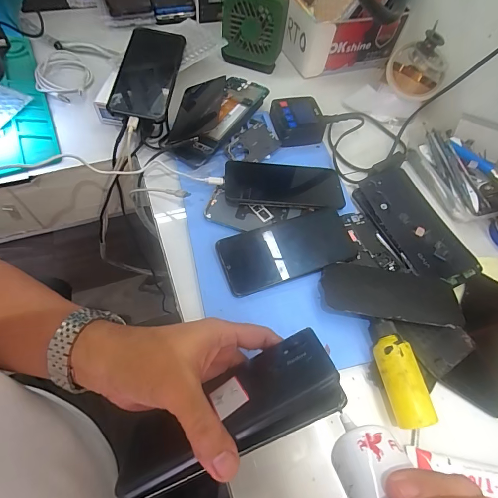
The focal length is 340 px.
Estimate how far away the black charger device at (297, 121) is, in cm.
50.6
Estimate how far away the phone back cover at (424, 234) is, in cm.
44.2
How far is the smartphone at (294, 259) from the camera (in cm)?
40.1
